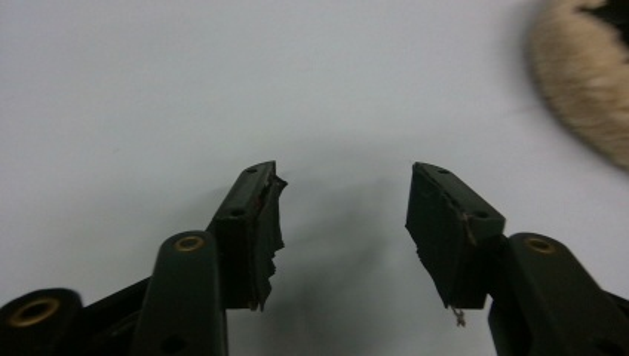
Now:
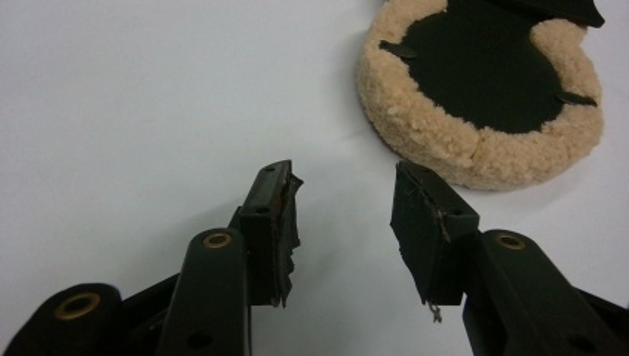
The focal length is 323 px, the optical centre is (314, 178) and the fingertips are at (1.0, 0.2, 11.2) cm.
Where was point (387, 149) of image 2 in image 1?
[563, 129]
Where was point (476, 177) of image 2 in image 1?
out of view
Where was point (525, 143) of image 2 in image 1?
out of view
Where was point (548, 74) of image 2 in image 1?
out of view
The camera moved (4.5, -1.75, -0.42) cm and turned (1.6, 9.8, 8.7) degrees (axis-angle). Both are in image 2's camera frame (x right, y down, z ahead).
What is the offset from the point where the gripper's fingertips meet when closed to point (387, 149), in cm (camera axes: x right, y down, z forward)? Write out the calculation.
Match in image 1: (563, 129)
Lens distortion: small
Corrected for the turn = (563, 129) rotated by (-1.6, -9.8, -8.7) degrees = (476, 114)
Parallax in x = 476 - 387 = 89 px
Pixels from centre = 476 - 314 = 162 px
Depth = (focal length · move right - pixels from centre · move ahead) / parallax = (323 · 4.5 - 162 · (-0.42)) / 89 = (1453.5 - (-68.04)) / 89 = 1521.54 / 89 = 17.1 cm
Right of the camera = (x - centre x) · depth / focal length = (387 - 314) · 17.1 / 323 = 3.9 cm
Down from the camera = (y - centre y) · depth / focal length = (149 - 178) · 17.1 / 323 = -1.5 cm
From the fingertips = (right, down, depth) - fingertips = (3.9, -1.5, 17.1) - (1.0, 0.2, 11.2) = (2.9, -1.7, 5.9) cm
Is that point where the fingertips would close? no
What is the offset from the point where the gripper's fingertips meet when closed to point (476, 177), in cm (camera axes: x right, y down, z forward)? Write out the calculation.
Match in image 1: out of view, so can't triangulate
Depth by eye ≈ 15.0 cm
Right of the camera = (x - centre x) · depth / focal length = (476 - 314) · 15.0 / 323 = 7.5 cm
Down from the camera = (y - centre y) · depth / focal length = (177 - 178) · 15.0 / 323 = 0.0 cm
From the fingertips = (right, down, depth) - fingertips = (7.5, 0.0, 15.0) - (1.0, 0.2, 11.2) = (6.5, -0.2, 3.8) cm
Is that point where the fingertips would close? no
